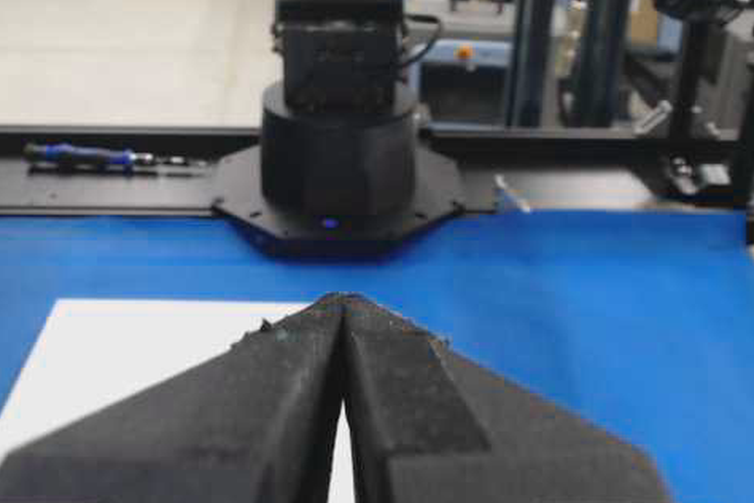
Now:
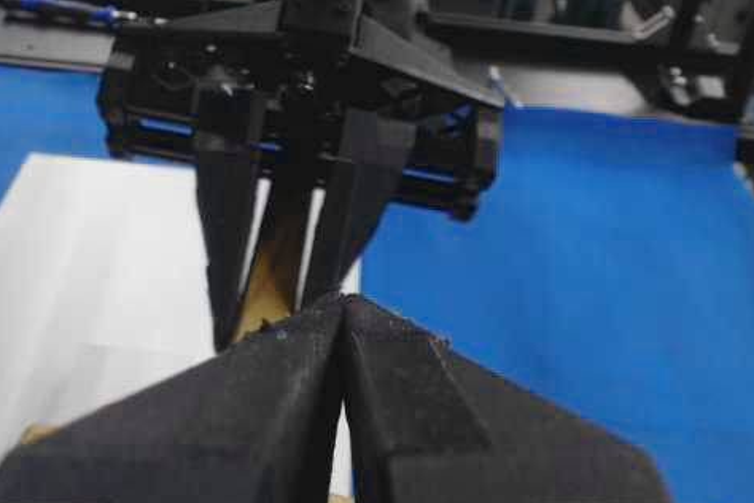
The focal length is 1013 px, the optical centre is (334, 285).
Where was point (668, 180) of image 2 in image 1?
[681, 269]
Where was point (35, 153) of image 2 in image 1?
[62, 300]
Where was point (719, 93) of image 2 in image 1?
[724, 179]
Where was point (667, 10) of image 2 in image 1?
[664, 104]
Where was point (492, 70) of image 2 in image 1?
[498, 179]
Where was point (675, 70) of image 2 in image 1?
[678, 161]
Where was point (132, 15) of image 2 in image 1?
[149, 156]
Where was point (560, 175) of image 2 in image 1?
[573, 274]
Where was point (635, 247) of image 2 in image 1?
[653, 339]
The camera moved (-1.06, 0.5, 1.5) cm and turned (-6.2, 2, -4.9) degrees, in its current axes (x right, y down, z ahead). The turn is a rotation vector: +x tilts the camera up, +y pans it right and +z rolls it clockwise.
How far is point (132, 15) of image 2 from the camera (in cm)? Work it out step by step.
Same point in image 1: (149, 156)
Lens distortion: small
Without the rotation = (149, 156) rotated by (6.2, -2, 4.9) degrees = (125, 24)
Parallax in y = 24 - 15 = 9 px, too small to triangulate
Depth by eye: about 89.0 cm
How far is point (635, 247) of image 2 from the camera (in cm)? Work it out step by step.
Same point in image 1: (653, 339)
Lens distortion: small
Without the rotation = (653, 339) rotated by (6.2, -2, 4.9) degrees = (613, 255)
Parallax in x = 613 - 635 = -22 px
Pixels from centre = 613 - 334 = 279 px
Depth = (focal length * move right - pixels from centre * move ahead) / parallax = (1013 * (-1.06) - 279 * 1.5) / (-22) = (-1073.78 - 418.5) / (-22) = -1492.28 / (-22) = 67.8 cm
